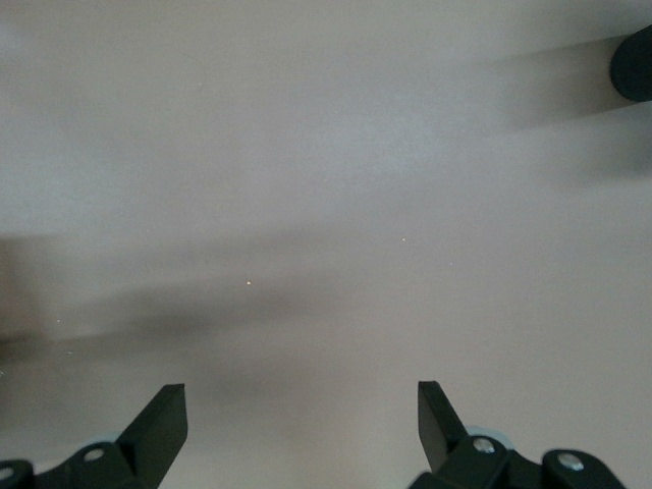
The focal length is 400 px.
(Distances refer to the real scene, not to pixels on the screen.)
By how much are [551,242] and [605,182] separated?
0.114 meters

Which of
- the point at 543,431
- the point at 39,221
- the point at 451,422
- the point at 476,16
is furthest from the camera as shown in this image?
the point at 543,431

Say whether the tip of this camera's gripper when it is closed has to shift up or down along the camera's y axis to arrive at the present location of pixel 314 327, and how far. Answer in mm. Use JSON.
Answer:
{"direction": "down", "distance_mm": 67}

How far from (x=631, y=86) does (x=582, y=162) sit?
11.0cm

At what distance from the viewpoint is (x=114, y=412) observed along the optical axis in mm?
645

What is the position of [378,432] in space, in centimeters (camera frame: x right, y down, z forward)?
(8.2, 30.6, 64.5)

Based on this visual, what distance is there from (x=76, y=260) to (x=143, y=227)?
4.70 inches

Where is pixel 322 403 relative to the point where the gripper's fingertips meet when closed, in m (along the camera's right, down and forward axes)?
(0.001, 0.196, 0.474)

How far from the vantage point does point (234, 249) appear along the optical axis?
597 millimetres

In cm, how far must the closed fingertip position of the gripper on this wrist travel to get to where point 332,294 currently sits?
44.4

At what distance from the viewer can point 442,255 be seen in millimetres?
595

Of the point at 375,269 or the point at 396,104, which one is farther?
the point at 375,269

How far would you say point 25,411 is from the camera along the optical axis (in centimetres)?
64.5

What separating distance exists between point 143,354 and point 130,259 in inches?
6.09

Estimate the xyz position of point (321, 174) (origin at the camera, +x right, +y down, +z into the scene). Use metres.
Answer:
(-0.010, -0.104, 0.578)

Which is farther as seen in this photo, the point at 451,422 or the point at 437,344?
the point at 437,344

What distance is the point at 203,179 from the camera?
1.906 ft

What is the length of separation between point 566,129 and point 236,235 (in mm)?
505

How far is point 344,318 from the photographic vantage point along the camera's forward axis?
0.613 m

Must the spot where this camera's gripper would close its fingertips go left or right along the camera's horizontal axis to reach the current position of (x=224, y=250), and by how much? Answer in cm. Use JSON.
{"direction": "left", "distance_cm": 14.7}

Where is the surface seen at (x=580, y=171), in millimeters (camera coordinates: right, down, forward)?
(368, -109, 571)

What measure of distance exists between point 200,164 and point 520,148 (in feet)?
1.529

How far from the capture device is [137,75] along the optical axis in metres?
0.558

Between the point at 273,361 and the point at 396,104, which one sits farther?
the point at 273,361

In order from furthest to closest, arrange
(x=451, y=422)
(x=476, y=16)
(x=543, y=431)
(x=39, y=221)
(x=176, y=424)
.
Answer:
(x=543, y=431), (x=39, y=221), (x=476, y=16), (x=176, y=424), (x=451, y=422)

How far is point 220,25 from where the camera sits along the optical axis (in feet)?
1.789

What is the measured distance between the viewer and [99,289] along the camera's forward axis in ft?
2.005
